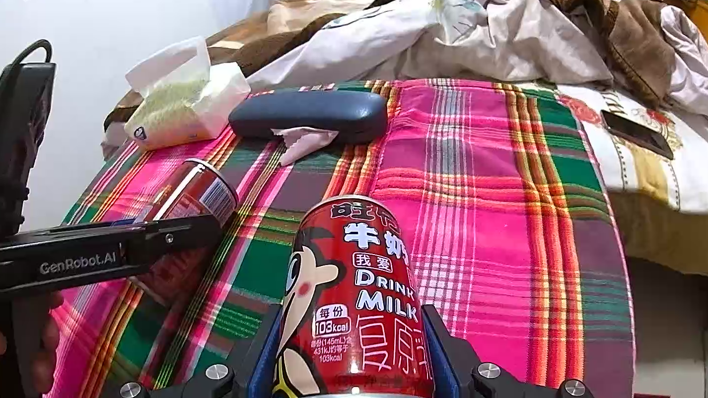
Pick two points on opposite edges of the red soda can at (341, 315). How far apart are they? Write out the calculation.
Actual span: about 4.5 cm
Edge pixels: (282, 317), (421, 314)
Span in pixels = sqrt((421 - 282)^2 + (317 - 314)^2) = 139 px
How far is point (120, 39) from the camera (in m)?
0.879
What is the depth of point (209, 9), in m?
1.279
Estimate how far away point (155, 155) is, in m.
0.302
